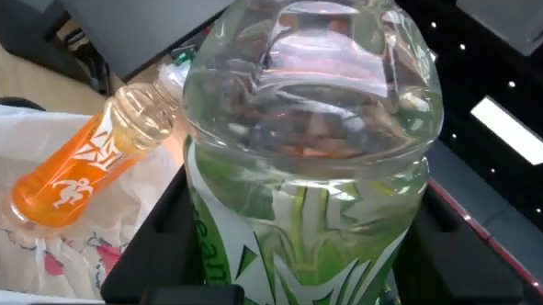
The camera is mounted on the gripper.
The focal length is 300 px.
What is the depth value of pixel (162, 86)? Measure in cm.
31.0 cm.
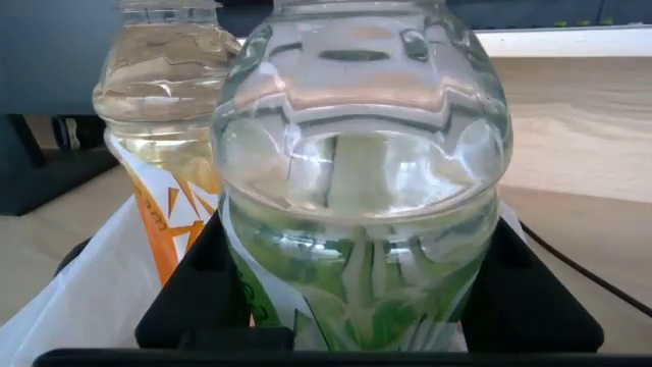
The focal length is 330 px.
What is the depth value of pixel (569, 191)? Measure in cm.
39.9 cm.
